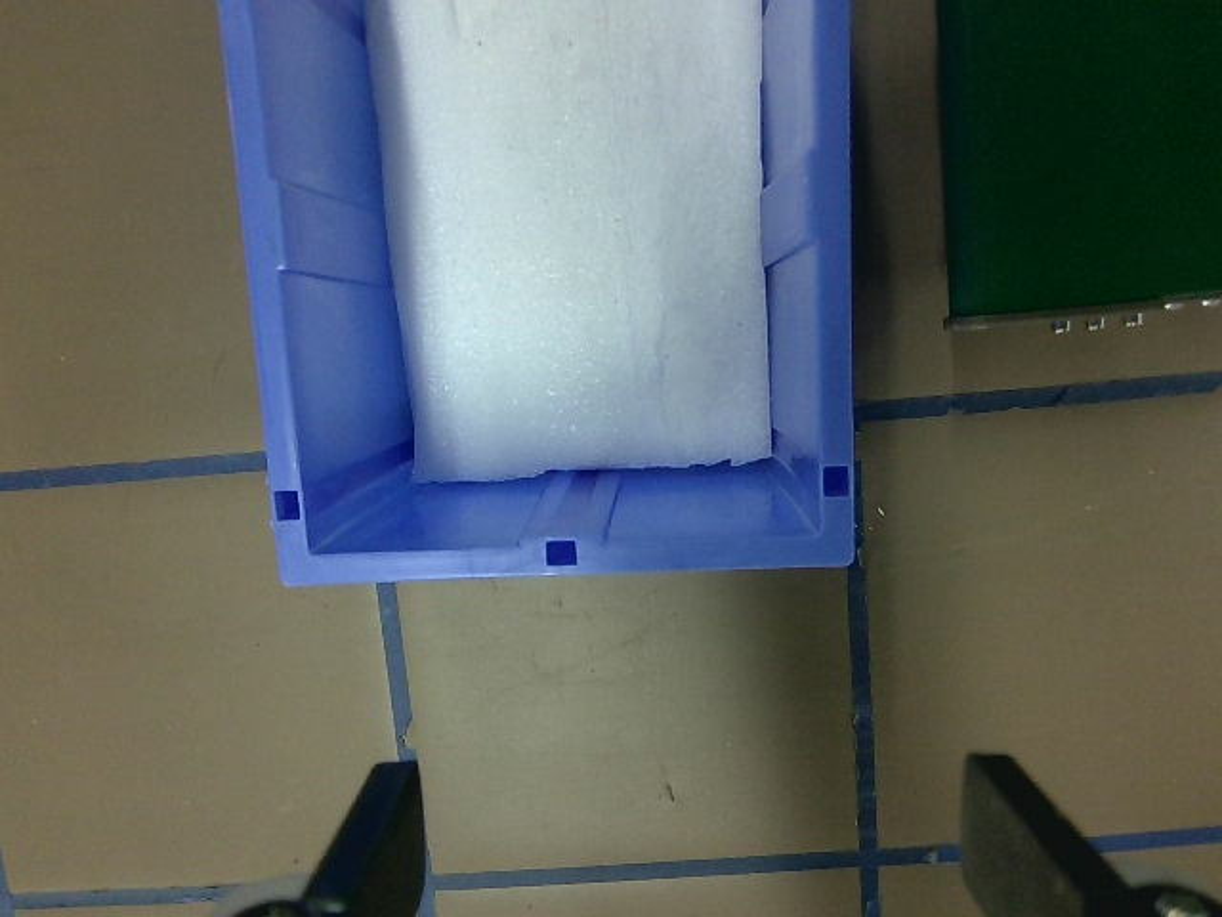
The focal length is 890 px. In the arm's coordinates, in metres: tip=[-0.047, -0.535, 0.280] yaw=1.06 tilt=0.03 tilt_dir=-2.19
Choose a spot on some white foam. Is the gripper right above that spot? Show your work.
White foam: pixel (569, 142)
Going straight down, the gripper lands at: (668, 578)
Gap right in the image ≈ -0.039 m
Gap up in the image ≈ 0.171 m
Image right, in the arm's axes = (cos(yaw), sin(yaw)) = (cos(1.06), sin(1.06)) = (0.489, 0.872)
Image up, in the arm's axes = (-sin(yaw), cos(yaw)) = (-0.872, 0.489)
Move = gap right * image right + gap up * image up = -0.039 * (0.489, 0.872) + 0.171 * (-0.872, 0.489) = (-0.168, 0.050) m
Target = tip + move = (-0.047, -0.535) + (-0.168, 0.050) = (-0.215, -0.485) m
Length of the move = sqrt((-0.168)^2 + 0.050^2) = 0.175 m
Lined up (within 0.02 m)? 0.175 >= 0.02, so no
